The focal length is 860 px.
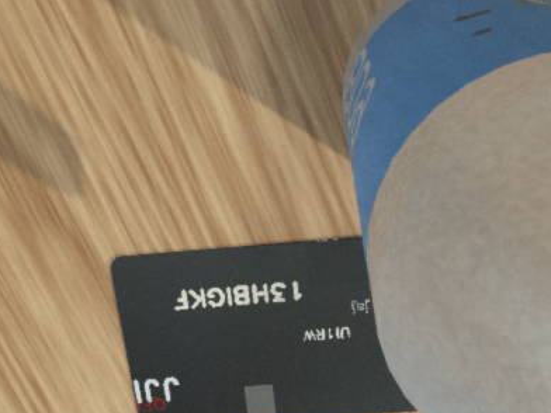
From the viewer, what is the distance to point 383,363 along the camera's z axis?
0.759ft

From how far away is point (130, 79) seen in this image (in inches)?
8.04

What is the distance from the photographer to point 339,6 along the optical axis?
0.643 feet

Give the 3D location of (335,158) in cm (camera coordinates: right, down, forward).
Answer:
(1.5, -1.2, 21.0)

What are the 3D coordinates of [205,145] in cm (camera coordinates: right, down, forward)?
(-1.7, -1.5, 21.0)

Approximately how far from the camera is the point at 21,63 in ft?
0.668

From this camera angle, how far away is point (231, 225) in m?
0.218

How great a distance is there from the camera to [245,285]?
8.80 inches

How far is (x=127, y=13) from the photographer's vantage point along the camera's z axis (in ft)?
0.650

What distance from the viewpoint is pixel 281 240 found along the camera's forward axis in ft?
0.719
